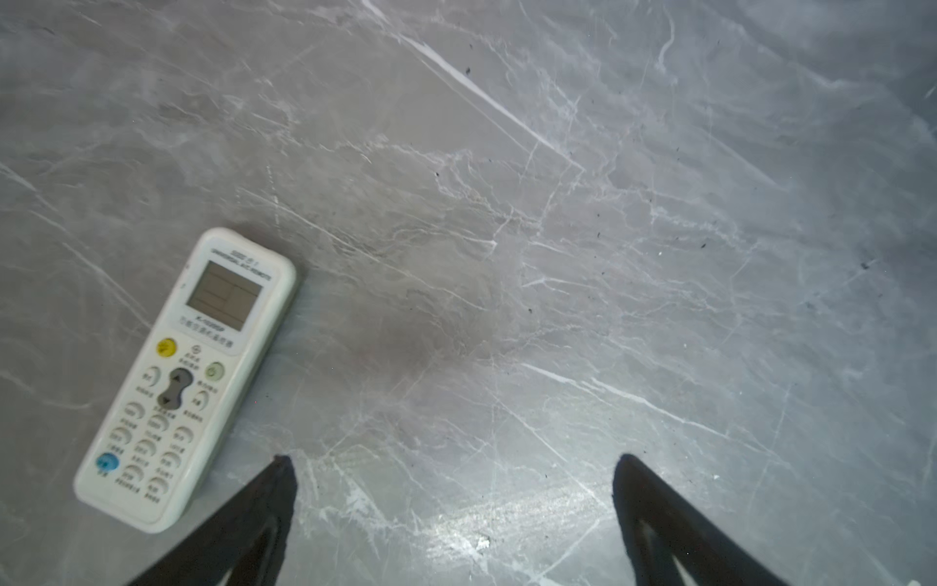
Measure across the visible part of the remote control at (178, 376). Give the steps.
True size ≈ 5.1 cm
Edge pixels: (137, 355), (237, 407)
Size in pixels = √((237 - 137)² + (407 - 355)²) = 113 px
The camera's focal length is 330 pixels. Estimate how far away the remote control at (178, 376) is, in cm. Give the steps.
Distance = focal length × true size / size in pixels = 330 × 5.1 / 113 = 14.9 cm
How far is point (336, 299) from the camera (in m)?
0.184
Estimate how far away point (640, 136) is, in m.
0.202
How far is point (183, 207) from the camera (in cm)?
18.4
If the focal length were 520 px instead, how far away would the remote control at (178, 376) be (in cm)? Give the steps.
Distance = focal length × true size / size in pixels = 520 × 5.1 / 113 = 23.5 cm
